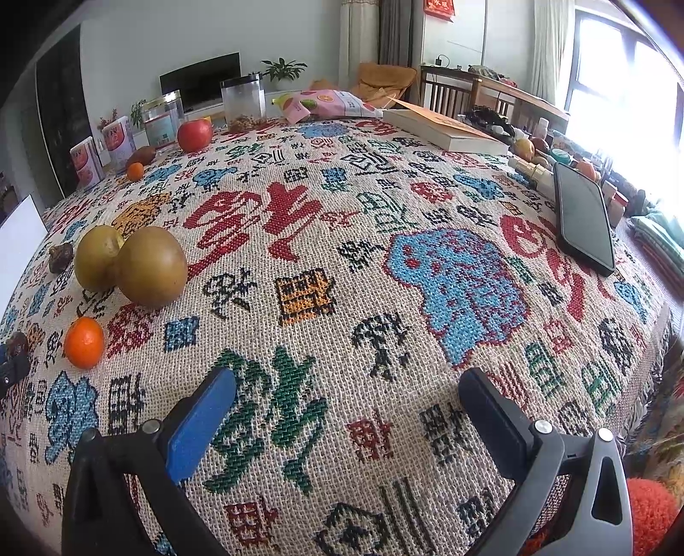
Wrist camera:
Checking: how far is the snack bag at [329, 103] from my camera right now, in centimetres? I'd estimate 39.7 centimetres.
How far do you reckon the book at [445, 128] is from pixel [462, 271], in centimetres? 28.9 centimetres
Tell me if pixel [299, 275] is nearer to the camera than 40 centimetres. Answer yes or no. Yes.
Please estimate how far the snack bag at [329, 103] lies from pixel [313, 199]. In centimetres, please. ~33.6 centimetres
Is the distance from the camera to pixel [462, 271] greater than the distance to the book at [445, 128]? Answer yes or no. No.
